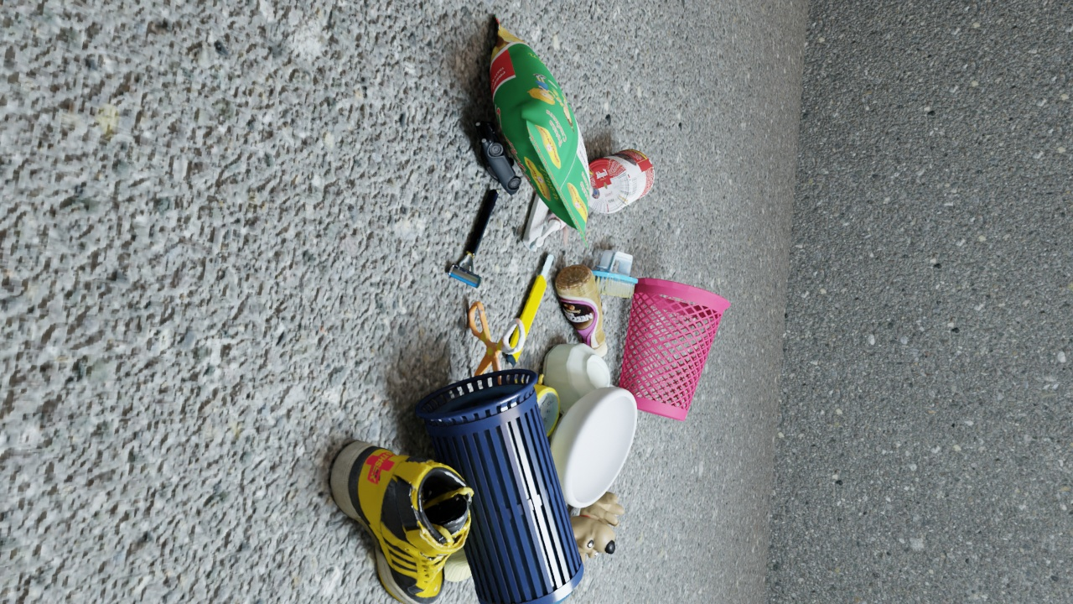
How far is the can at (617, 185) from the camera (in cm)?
124.9
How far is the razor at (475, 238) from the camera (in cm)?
95.0
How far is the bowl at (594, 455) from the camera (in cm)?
108.5
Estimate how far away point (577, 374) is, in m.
1.119
